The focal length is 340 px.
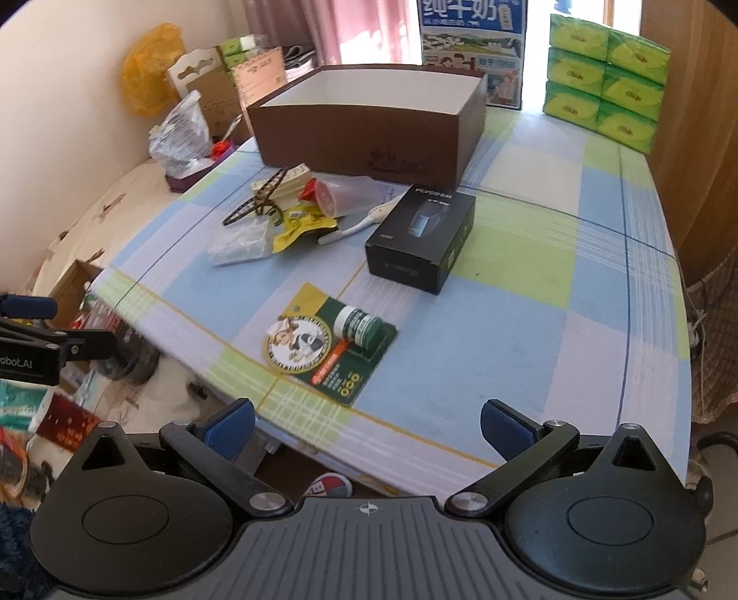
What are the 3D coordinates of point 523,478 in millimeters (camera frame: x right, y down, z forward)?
(33, 34, 63)

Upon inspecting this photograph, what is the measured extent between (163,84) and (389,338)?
1676mm

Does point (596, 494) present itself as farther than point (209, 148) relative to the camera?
No

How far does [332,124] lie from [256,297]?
0.265m

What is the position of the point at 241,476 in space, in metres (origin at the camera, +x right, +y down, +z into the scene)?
(-0.027, 0.033, 0.064)

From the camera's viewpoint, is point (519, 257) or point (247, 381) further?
point (519, 257)

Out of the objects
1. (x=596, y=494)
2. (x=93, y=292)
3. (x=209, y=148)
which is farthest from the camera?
(x=209, y=148)

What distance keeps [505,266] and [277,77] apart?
5.020ft

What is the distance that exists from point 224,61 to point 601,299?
177.0 cm

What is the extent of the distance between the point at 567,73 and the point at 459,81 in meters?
0.266

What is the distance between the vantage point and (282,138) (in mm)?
477

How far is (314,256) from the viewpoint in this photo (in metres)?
0.389

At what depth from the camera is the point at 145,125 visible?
1.332 meters

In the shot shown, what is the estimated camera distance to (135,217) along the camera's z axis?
1080mm

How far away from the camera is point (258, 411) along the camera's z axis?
11.13 inches

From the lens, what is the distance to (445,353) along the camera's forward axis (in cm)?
29.8

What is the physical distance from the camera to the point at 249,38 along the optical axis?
113.8 centimetres

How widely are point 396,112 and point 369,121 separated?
0.139 ft

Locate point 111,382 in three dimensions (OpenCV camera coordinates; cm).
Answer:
(-59.0, 14.7, 62.0)

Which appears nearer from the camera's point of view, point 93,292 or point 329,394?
point 329,394

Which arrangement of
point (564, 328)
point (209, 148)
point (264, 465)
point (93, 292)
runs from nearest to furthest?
1. point (564, 328)
2. point (93, 292)
3. point (264, 465)
4. point (209, 148)

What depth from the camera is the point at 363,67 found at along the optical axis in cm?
54.6

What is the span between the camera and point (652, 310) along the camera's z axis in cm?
29.7
